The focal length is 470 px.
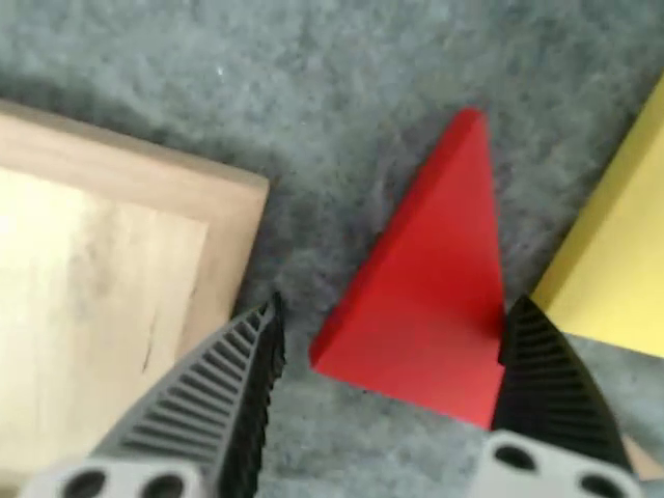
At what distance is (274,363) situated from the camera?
0.11 metres

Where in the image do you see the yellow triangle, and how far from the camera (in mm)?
(612,260), 109 mm

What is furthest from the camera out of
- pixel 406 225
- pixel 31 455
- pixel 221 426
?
pixel 31 455

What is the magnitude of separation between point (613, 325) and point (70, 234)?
129 mm

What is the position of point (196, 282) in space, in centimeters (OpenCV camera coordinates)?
(-2.7, 0.8, 10.1)

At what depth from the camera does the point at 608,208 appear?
0.10 meters

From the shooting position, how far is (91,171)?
90mm

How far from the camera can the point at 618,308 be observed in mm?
114

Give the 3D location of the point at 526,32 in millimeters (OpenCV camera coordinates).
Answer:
(42, -43, 97)

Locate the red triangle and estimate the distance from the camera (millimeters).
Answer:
[430,281], 107 millimeters

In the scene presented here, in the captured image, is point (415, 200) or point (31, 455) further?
point (31, 455)

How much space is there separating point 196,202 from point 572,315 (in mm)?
92

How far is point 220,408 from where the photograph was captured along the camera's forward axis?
0.08m

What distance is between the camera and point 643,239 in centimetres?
10.6

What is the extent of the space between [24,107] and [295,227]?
0.198 ft

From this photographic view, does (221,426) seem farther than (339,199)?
No

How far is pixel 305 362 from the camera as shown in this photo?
127 millimetres

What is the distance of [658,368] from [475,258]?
76 millimetres

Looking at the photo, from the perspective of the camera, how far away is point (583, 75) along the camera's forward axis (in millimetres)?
100

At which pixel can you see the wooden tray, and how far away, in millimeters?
(126, 186), 90 millimeters
